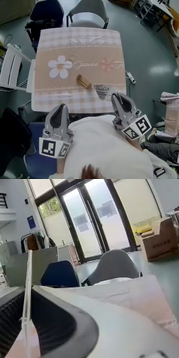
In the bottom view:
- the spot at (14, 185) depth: 10.3 ft.
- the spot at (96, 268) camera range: 4.3 ft.
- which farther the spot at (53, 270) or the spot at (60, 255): The spot at (60, 255).
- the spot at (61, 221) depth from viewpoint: 12.2 ft.
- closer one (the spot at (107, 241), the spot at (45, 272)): The spot at (45, 272).
